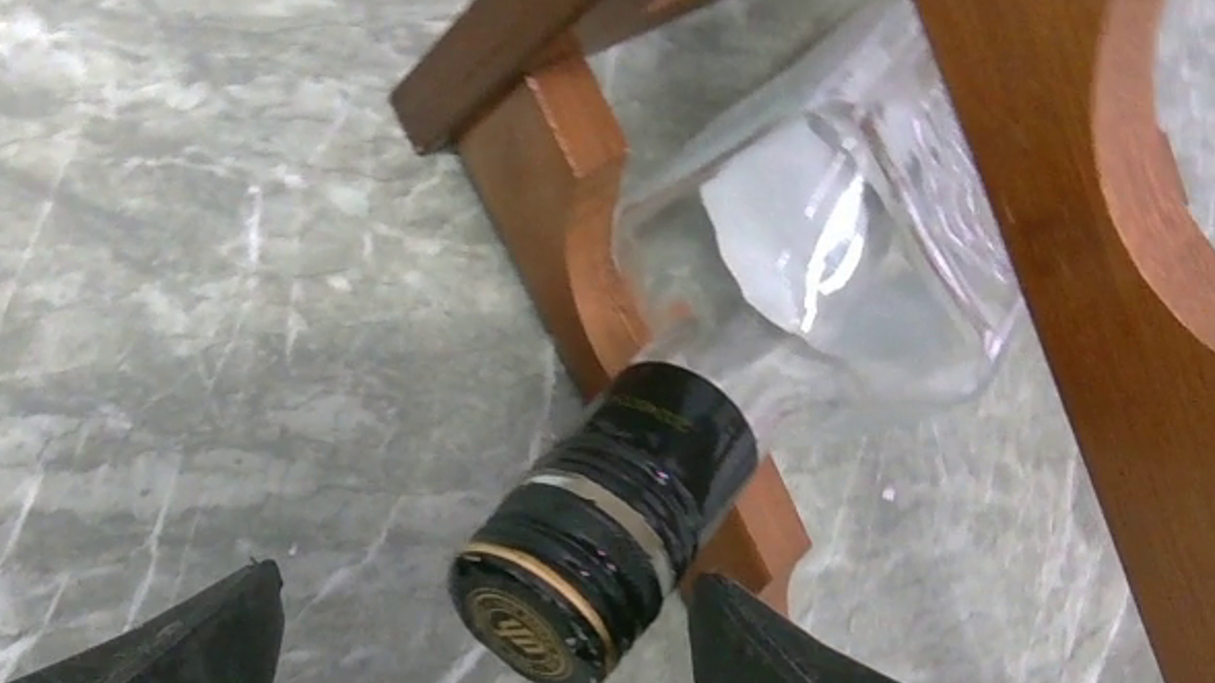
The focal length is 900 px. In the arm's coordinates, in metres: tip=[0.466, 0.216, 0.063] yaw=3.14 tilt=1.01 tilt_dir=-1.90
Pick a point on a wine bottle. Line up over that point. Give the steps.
Wine bottle: at (811, 261)
Spot straight below the gripper: (481, 587)
Error right in the image ≈ 0.056 m
Error up in the image ≈ 0.057 m
Image right, in the arm's axes = (cos(yaw), sin(yaw)) = (cos(3.14), sin(3.14)) = (-1.000, 0.002)
Image up, in the arm's axes = (-sin(yaw), cos(yaw)) = (-0.002, -1.000)
Move = error right * image right + error up * image up = 0.056 * (-1.000, 0.002) + 0.057 * (-0.002, -1.000) = (-0.056, -0.057) m
New position = tip + move = (0.466, 0.216) + (-0.056, -0.057) = (0.410, 0.159) m
Distance to move = sqrt((-0.056)^2 + (-0.057)^2) = 0.080 m
Lined up before the move (within 0.02 m)? 0.080 >= 0.02, so no
